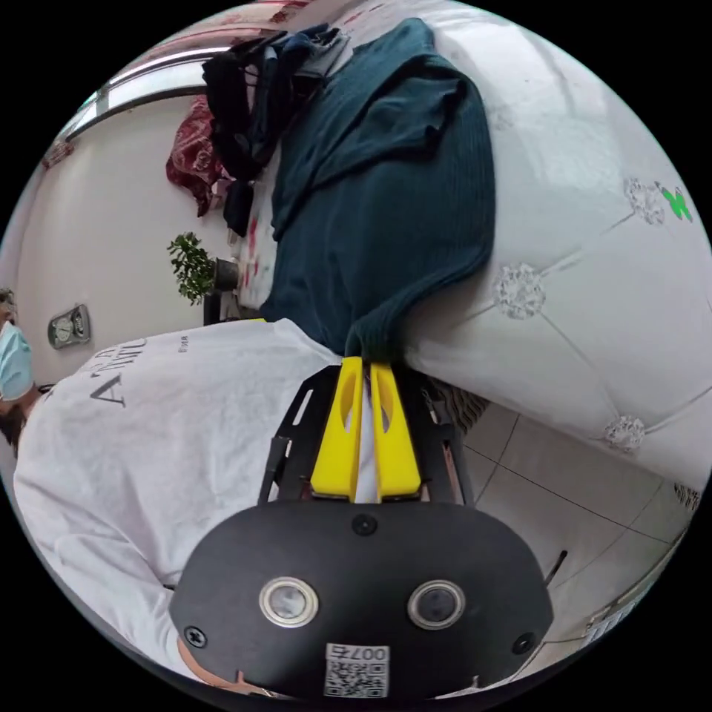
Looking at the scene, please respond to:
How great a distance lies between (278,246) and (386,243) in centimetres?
39.6

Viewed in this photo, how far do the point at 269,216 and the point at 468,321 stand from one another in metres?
0.70

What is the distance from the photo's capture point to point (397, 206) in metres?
0.14

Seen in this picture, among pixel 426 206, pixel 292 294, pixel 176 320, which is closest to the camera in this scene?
pixel 426 206

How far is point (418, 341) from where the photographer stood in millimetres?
160

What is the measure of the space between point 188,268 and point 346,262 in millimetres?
1295

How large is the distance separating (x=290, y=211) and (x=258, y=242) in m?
0.44

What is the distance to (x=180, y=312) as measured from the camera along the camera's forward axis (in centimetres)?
125.9

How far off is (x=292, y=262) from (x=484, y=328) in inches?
13.84

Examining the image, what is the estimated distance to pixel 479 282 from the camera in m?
0.12

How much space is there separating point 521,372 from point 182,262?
1.49 m

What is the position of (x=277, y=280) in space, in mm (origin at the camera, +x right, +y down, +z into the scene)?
(-182, -191, 436)

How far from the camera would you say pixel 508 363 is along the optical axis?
110mm

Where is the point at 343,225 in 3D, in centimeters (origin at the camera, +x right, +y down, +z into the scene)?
(-1.5, -15.3, 20.1)

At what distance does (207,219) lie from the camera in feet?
3.69

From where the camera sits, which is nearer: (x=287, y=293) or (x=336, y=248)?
(x=336, y=248)

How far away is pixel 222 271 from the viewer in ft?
3.22

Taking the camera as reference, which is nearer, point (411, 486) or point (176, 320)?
point (411, 486)

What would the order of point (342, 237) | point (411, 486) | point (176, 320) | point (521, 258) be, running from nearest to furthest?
point (411, 486) < point (521, 258) < point (342, 237) < point (176, 320)

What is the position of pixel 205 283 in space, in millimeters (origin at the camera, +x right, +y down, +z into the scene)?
(-853, -454, 948)

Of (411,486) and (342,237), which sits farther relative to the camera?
(342,237)

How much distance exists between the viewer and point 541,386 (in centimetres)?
9.5

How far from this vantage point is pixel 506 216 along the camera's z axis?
90 millimetres
